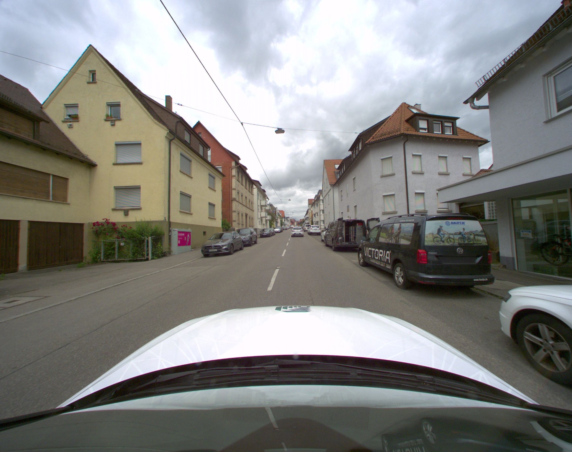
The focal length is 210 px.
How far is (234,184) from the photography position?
29.9 metres

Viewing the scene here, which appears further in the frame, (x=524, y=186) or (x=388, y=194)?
(x=388, y=194)

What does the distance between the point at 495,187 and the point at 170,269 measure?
38.8 feet

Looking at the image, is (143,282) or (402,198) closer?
(143,282)

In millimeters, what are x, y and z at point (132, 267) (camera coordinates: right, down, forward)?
(-7357, 1970, 10022)

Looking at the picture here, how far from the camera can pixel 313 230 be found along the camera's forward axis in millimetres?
34918

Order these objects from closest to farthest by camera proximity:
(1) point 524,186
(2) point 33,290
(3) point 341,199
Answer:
(1) point 524,186 < (2) point 33,290 < (3) point 341,199

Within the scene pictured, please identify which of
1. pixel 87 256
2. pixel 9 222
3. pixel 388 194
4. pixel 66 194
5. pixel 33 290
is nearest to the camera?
pixel 33 290

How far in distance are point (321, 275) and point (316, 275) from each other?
0.15 m

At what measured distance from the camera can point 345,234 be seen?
12967 mm

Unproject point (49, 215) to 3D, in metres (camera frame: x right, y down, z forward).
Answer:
(-12.91, -0.51, 11.50)

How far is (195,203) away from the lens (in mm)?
17907

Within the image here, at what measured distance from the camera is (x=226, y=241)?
13.0 m

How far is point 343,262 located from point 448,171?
1450 centimetres

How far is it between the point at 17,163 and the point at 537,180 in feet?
63.8

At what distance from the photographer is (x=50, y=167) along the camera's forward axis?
11.5m

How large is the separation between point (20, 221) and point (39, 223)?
80 centimetres

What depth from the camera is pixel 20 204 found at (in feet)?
33.8

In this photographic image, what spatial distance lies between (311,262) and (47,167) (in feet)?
48.6

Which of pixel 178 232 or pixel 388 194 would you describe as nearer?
pixel 178 232

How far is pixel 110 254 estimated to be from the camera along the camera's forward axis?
42.9ft

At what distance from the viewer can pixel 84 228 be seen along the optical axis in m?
13.4

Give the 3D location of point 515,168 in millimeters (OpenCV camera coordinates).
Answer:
(5523, -1357, 5247)
